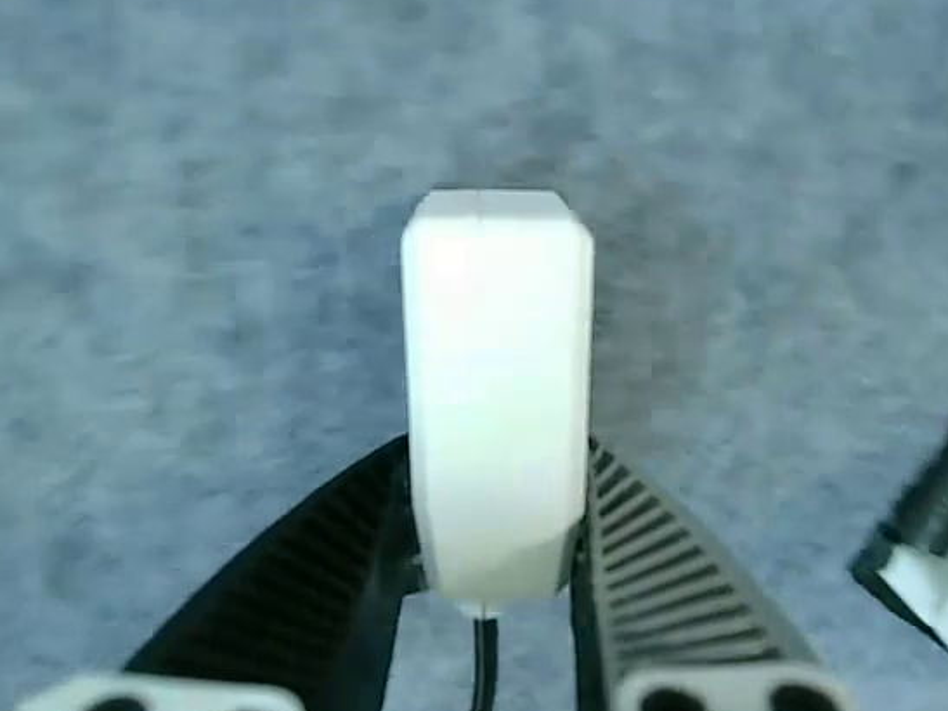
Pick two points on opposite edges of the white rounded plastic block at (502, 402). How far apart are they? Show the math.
Actual size ~ 2.4 cm
Edges: (409, 402), (588, 402)
Apparent size = 588 - 409 = 179 px
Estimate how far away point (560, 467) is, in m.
0.105
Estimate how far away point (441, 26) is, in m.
0.098
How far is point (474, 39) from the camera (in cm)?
10.0
